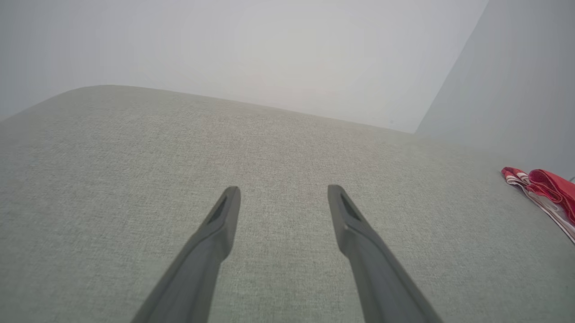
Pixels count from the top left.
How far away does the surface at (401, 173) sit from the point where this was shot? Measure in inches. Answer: 12.4
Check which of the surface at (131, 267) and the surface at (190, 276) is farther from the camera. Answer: surface at (131, 267)
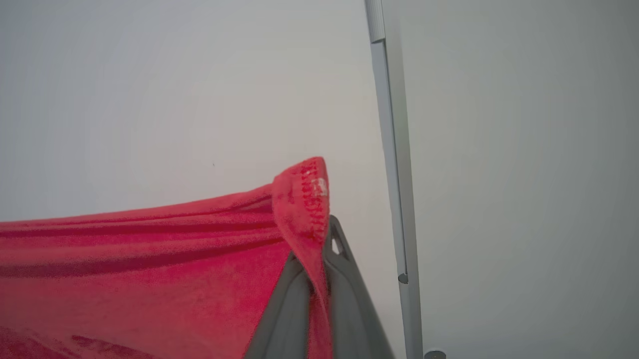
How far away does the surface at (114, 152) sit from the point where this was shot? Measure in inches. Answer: 16.1
